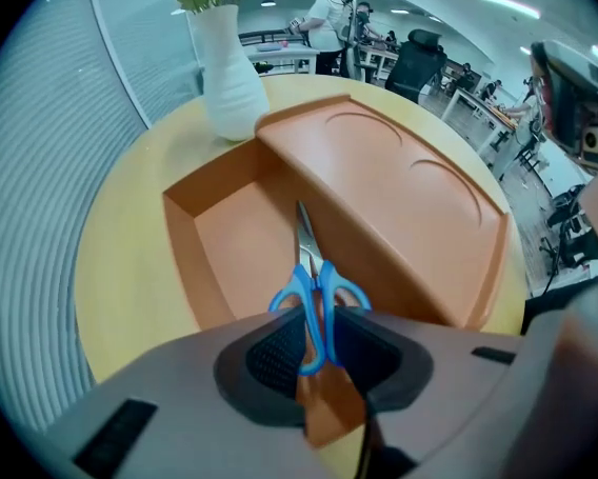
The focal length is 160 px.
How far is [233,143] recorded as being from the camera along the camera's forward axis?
239mm

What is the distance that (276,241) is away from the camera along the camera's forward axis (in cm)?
15.9

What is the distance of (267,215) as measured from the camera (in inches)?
6.72

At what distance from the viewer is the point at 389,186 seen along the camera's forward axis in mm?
107

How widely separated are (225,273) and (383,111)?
1.571 feet

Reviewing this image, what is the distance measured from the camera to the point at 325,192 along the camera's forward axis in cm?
10.9

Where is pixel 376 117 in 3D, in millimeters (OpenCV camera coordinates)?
(89, -144, 144)

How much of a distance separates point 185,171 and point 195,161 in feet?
0.076

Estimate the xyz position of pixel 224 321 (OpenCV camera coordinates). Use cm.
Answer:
(-6.2, 6.8, 11.9)

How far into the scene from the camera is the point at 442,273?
8.0cm

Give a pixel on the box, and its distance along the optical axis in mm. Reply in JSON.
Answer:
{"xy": [185, 238], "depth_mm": 137}

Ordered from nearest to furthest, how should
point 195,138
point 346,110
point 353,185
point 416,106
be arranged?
point 353,185 < point 346,110 < point 195,138 < point 416,106

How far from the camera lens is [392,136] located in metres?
0.132

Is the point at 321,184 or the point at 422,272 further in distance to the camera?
the point at 321,184

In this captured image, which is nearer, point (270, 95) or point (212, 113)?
point (212, 113)

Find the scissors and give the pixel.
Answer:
[314, 303]

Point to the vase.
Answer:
(227,82)

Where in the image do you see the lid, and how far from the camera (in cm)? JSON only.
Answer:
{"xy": [397, 199], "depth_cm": 10.2}

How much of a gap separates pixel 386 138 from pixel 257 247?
17.4 cm

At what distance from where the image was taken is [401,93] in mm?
763

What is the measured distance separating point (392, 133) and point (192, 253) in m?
0.237
